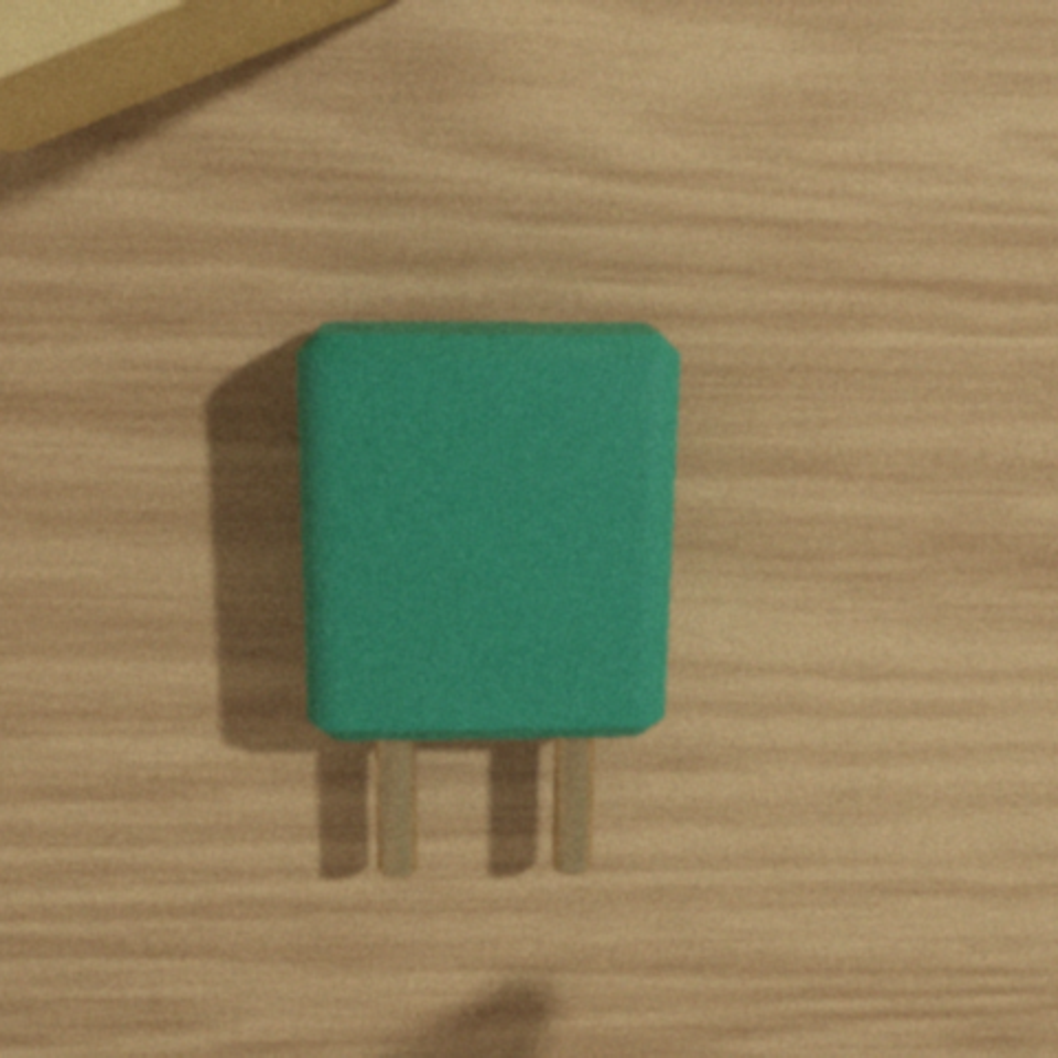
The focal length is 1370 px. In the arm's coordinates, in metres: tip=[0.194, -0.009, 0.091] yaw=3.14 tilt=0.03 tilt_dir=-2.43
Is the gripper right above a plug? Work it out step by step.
Plug: at (486, 547)
Spot straight below the gripper: (440, 716)
Offset right in the image ≈ 0.004 m
Offset up in the image ≈ 0.023 m
Image right, in the arm's axes = (cos(yaw), sin(yaw)) = (cos(3.14), sin(3.14)) = (-1.000, 0.002)
Image up, in the arm's axes = (-sin(yaw), cos(yaw)) = (-0.002, -1.000)
Move = offset right × image right + offset up × image up = 0.004 × (-1.000, 0.002) + 0.023 × (-0.002, -1.000) = (-0.004, -0.023) m
Target = tip + move = (0.194, -0.009) + (-0.004, -0.023) = (0.190, -0.032) m
Distance to move = √((-0.004)² + (-0.023)²) = 0.023 m
Lined up (within 0.02 m)? 0.023 ≥ 0.02, so no
